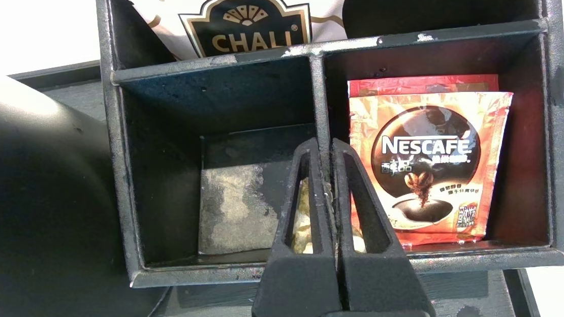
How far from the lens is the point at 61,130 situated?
0.443ft

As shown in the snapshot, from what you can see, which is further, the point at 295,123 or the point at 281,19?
the point at 295,123

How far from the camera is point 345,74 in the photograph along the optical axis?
136mm

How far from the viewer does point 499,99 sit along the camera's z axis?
0.422 feet

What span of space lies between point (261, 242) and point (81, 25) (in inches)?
7.40

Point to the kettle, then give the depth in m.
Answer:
[31,210], 0.111 m

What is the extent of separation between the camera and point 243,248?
0.597 ft

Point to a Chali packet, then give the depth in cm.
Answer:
(247, 22), 12.9 cm

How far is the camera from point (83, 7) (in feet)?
0.765

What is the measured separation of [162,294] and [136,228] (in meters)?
0.073

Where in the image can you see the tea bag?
(302, 214)

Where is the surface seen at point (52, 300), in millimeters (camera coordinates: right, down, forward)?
(-81, 50, 119)

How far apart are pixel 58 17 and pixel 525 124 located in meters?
0.278

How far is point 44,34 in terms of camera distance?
227 mm

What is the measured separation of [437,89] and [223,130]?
11.1 cm

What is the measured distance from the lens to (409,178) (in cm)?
13.9

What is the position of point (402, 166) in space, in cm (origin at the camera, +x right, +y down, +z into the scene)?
(5.1, 0.3, 13.8)

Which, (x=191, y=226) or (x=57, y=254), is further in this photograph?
(x=191, y=226)

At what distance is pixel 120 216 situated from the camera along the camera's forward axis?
13.6 centimetres

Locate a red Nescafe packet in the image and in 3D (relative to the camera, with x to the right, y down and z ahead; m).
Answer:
(429, 164), at (0.062, 0.002, 0.137)
